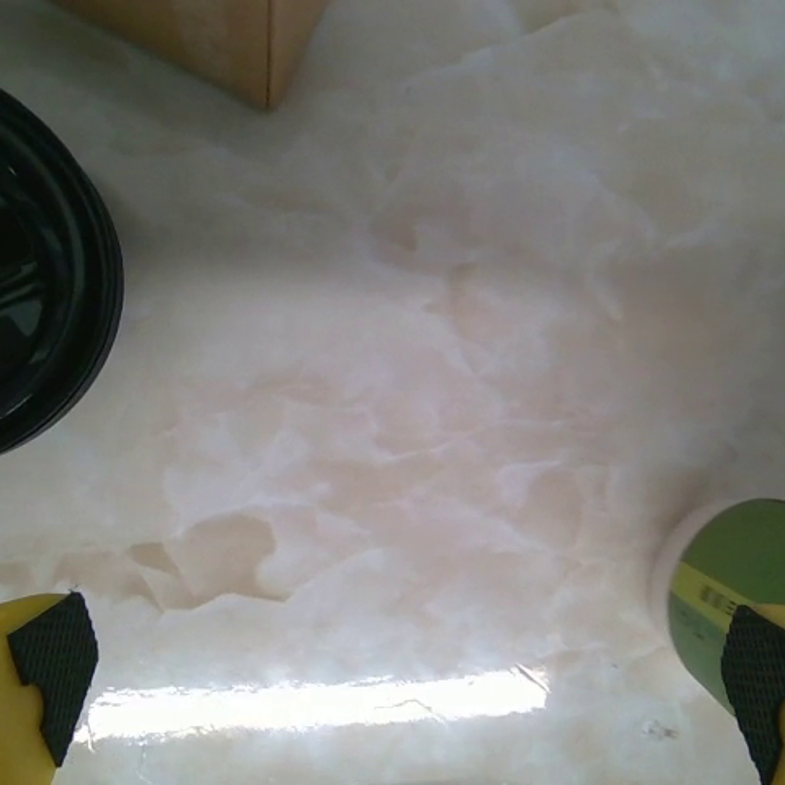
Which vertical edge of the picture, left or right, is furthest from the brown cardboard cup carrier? Right.
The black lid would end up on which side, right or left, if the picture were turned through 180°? Right.
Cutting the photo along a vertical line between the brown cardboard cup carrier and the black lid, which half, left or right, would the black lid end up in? Left.
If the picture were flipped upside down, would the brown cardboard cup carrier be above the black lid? No.
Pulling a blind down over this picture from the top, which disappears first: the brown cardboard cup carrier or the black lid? The brown cardboard cup carrier.
